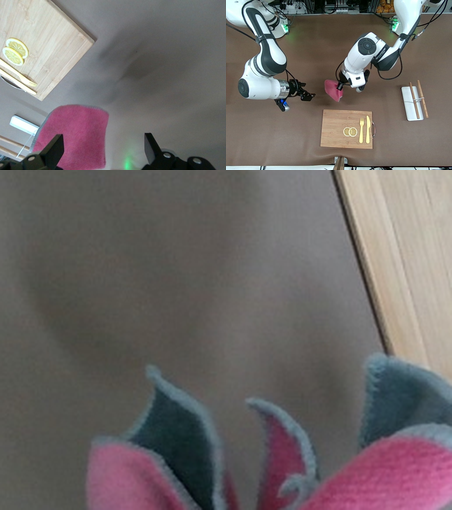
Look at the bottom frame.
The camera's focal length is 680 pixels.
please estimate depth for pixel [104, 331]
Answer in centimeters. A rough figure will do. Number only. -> 38
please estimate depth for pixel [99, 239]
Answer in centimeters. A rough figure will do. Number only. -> 36
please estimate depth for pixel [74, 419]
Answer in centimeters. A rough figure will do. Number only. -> 39
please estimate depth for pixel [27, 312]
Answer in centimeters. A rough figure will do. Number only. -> 37
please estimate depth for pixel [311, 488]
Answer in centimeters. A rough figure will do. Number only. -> 17
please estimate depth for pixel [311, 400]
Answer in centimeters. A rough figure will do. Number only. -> 40
